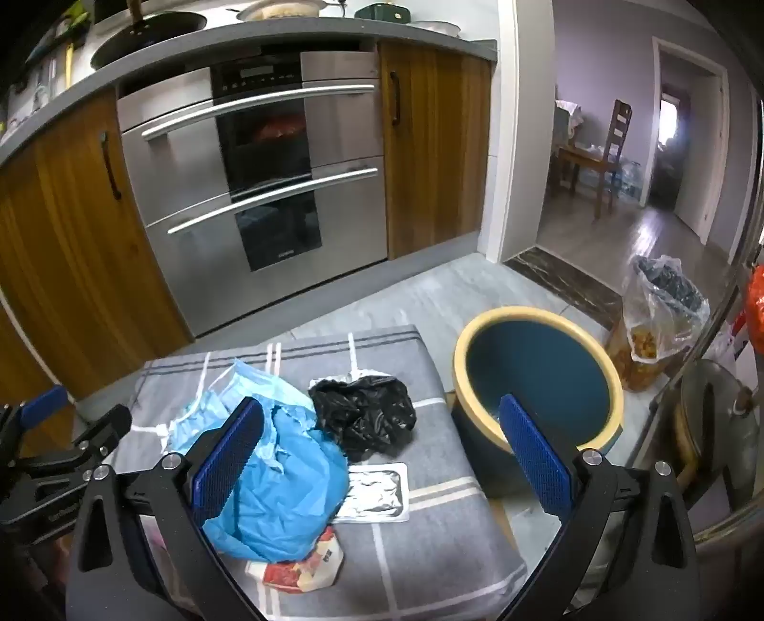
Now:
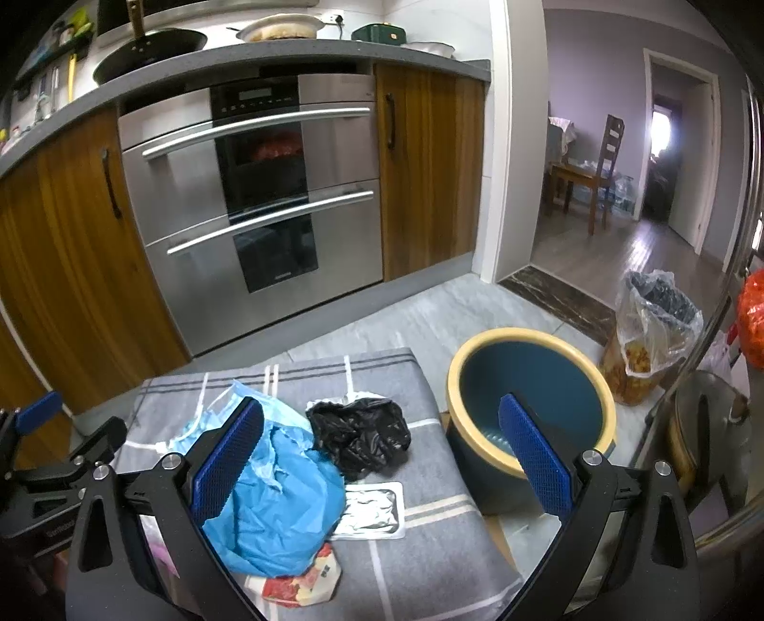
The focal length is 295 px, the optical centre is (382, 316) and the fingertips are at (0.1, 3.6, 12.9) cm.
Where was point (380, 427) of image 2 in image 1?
[384, 405]
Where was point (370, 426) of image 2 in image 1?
[374, 405]
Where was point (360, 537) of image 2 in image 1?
[363, 520]
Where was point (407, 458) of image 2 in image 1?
[411, 438]
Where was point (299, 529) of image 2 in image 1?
[301, 511]
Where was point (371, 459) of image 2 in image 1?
[375, 439]
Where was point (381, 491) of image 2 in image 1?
[385, 473]
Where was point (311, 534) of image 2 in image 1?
[313, 517]
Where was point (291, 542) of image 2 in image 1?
[293, 525]
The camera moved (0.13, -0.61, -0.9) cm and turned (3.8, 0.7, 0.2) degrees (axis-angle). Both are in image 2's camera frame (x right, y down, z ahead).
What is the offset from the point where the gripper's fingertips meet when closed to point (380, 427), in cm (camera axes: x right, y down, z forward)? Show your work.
In image 1: (384, 405)
Lens distortion: small
Corrected for the turn = (384, 405) rotated by (-3.8, -0.7, -0.2) degrees = (381, 427)
Shift in x = 381 - 380 = 1 px, too small to triangulate
Depth ~ 30.7 cm
Right of the camera ~ -0.2 cm
Down from the camera ~ 12.2 cm
Offset = (right, down, depth) - fingertips = (-0.2, 12.2, 30.7) - (0.1, 3.6, 12.9) = (-0.3, 8.6, 17.8) cm
Between the fingers? no
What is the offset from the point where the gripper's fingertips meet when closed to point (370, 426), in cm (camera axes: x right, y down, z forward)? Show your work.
In image 1: (374, 405)
Lens distortion: small
Corrected for the turn = (374, 405) rotated by (-3.8, -0.7, -0.2) degrees = (371, 427)
Shift in x = 371 - 370 = 1 px, too small to triangulate
Depth ~ 31.4 cm
Right of the camera ~ -1.4 cm
Down from the camera ~ 12.4 cm
Offset = (right, down, depth) - fingertips = (-1.4, 12.4, 31.4) - (0.1, 3.6, 12.9) = (-1.5, 8.8, 18.5) cm
Between the fingers? no
